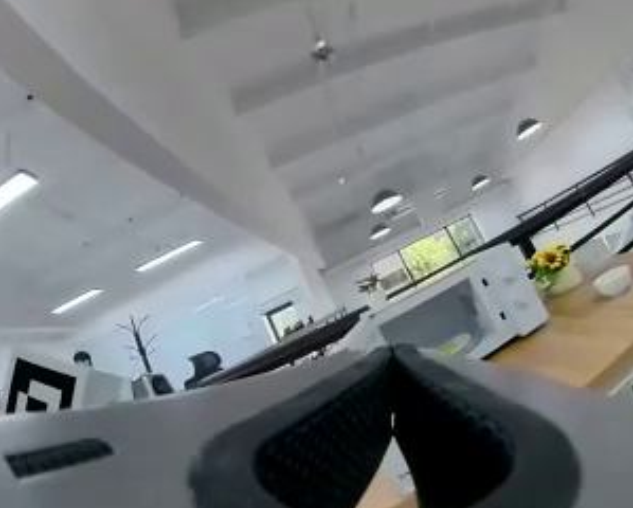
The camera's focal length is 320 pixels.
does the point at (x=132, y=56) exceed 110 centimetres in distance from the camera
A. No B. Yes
B. Yes
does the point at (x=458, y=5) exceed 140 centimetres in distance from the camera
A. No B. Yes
B. Yes
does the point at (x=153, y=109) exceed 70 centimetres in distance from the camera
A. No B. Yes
B. Yes
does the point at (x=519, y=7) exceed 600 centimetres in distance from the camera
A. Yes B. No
B. No
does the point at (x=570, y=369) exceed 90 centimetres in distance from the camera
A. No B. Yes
A. No
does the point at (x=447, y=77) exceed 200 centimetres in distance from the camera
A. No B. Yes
B. Yes
